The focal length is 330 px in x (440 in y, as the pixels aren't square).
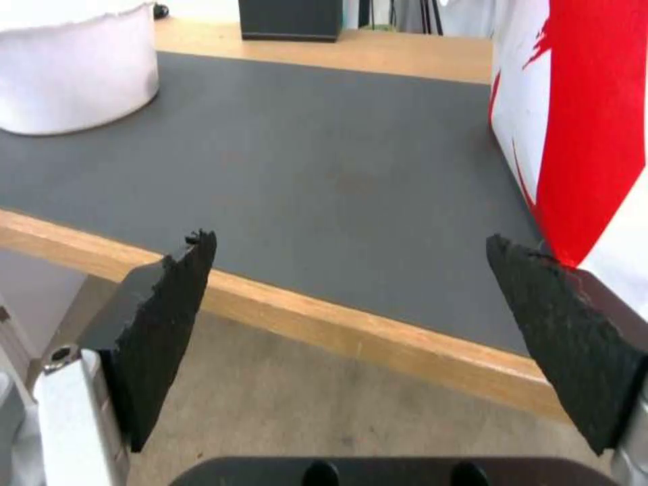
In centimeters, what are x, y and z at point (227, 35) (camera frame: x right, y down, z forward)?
(-22.2, -35.2, 73.8)

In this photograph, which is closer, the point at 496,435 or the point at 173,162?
the point at 173,162

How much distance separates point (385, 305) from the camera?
0.762 ft

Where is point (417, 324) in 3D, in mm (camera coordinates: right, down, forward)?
(63, 42, 221)

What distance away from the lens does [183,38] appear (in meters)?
0.709

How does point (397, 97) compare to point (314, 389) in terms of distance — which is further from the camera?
point (314, 389)

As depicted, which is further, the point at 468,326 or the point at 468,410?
the point at 468,410

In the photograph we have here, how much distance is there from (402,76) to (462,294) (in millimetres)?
353

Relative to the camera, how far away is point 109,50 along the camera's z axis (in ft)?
1.245

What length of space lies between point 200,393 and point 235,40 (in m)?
0.801

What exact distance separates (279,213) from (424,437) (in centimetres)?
86.5

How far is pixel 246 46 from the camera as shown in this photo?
665 millimetres

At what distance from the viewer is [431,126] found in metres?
0.406

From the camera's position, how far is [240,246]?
0.267m

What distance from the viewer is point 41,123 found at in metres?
0.383

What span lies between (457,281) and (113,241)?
0.281 m

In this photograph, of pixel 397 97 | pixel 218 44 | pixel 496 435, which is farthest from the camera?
pixel 496 435

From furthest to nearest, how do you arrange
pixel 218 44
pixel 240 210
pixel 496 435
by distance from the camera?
1. pixel 496 435
2. pixel 218 44
3. pixel 240 210

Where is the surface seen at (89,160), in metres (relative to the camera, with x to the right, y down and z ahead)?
(-0.257, -0.067, 0.354)

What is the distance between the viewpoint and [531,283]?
0.335 ft

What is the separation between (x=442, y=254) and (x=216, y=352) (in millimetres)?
1017

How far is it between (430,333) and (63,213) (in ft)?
1.079

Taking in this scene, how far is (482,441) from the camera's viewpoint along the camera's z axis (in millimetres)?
947
